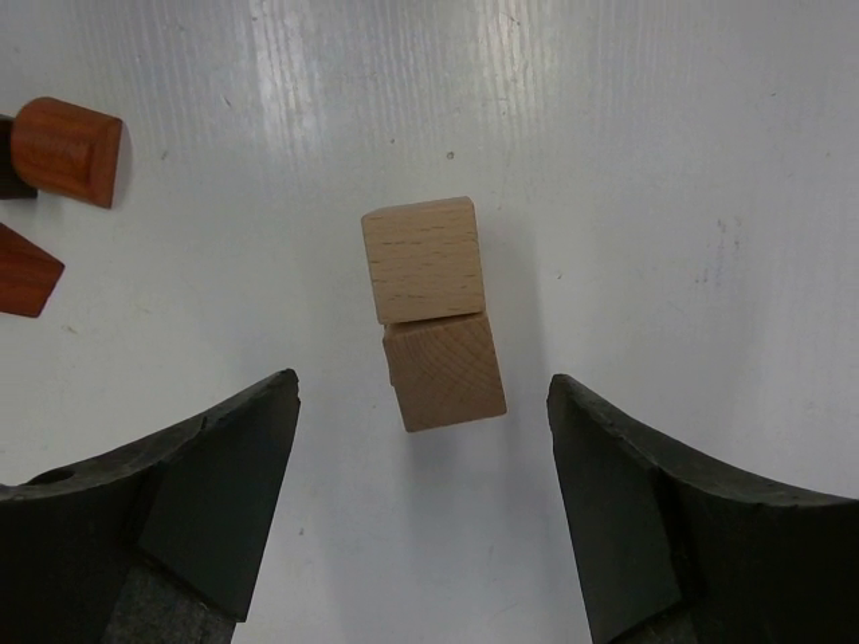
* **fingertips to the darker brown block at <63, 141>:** 6.3 inches
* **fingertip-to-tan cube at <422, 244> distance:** 1.6 inches
